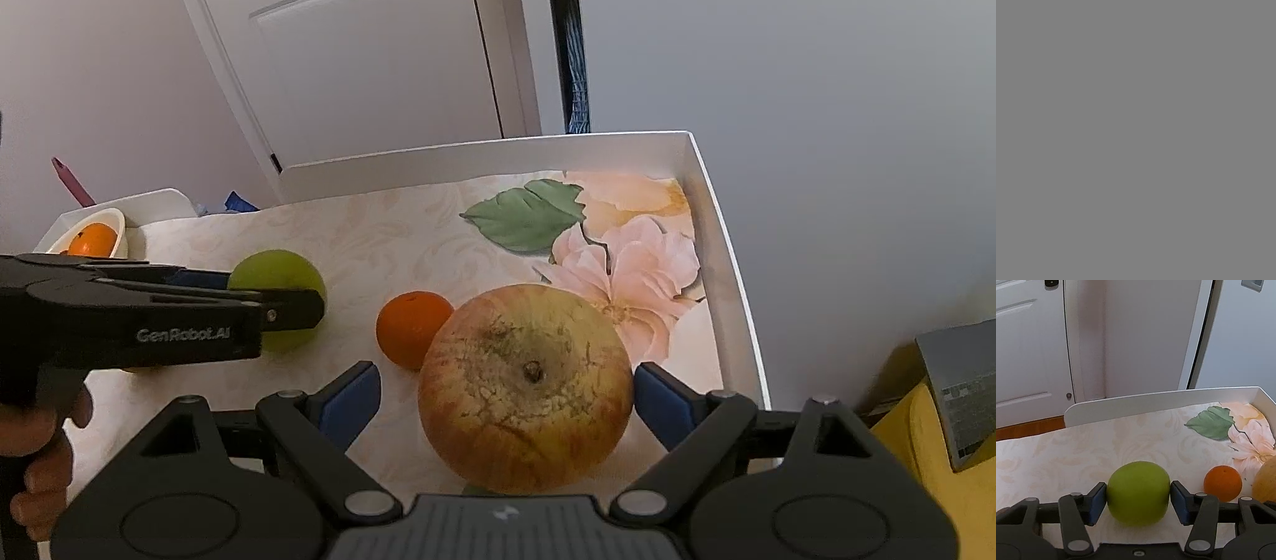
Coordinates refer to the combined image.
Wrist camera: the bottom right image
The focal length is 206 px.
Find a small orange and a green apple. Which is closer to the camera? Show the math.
Small orange: at (1222, 483), depth ≈ 16.8 cm
Green apple: at (1137, 492), depth ≈ 12.9 cm
Compare the depths: 12.9 < 16.8
Closer: green apple
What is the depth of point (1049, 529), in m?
0.150
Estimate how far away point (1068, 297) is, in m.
0.738
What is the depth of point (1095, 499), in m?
0.117
